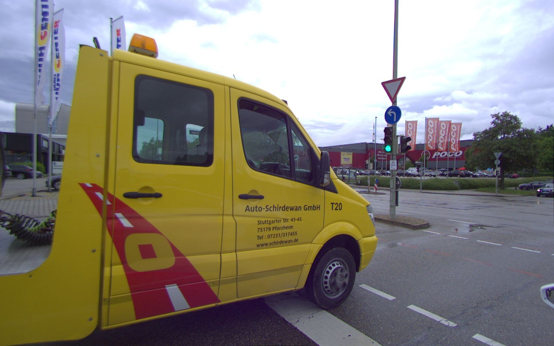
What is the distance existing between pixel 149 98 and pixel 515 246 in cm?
804

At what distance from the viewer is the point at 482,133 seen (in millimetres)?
37723

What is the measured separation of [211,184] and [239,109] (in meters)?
1.20

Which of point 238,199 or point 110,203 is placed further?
point 238,199

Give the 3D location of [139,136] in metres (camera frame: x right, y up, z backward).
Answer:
(-1.03, 0.27, -2.09)

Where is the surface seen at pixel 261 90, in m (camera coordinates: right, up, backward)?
(-0.16, 0.75, -2.63)

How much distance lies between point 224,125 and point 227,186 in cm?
53

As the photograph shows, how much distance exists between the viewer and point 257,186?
2.56m

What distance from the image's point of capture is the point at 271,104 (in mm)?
2746

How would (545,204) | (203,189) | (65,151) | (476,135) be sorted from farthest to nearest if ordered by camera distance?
(476,135) → (545,204) → (203,189) → (65,151)

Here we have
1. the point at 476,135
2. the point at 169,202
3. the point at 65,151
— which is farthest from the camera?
the point at 476,135

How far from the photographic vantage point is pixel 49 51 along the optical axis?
182 centimetres

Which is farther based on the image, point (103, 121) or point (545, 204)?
point (545, 204)

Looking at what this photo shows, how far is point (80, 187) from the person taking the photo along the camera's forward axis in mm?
1847

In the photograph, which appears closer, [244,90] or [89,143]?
[89,143]

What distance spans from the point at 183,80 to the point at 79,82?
694 mm

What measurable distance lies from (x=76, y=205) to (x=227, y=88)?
1410 millimetres

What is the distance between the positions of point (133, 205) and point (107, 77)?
88cm

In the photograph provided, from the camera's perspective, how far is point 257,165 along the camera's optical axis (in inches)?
102

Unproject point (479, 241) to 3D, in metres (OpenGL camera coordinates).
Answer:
(4.91, -1.57, -6.98)

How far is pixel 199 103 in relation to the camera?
2308 millimetres

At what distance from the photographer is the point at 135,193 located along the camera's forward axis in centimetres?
203

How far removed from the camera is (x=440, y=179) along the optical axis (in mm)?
37262
